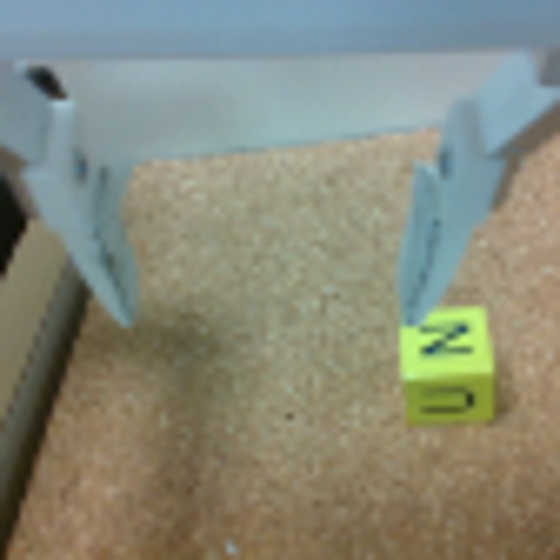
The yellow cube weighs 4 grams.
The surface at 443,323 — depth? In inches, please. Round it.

That's 11 in.

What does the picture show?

An open two-fingered gripper is above a speckled tan surface, with a yellow lettered cube near its right finger.

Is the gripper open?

Yes, the gripper's two fingers are spread apart.

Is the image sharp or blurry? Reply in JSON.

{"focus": "blurry"}

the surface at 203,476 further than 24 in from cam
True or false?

False

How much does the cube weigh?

4 grams

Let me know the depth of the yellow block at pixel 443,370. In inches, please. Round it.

It's about 11 in away.

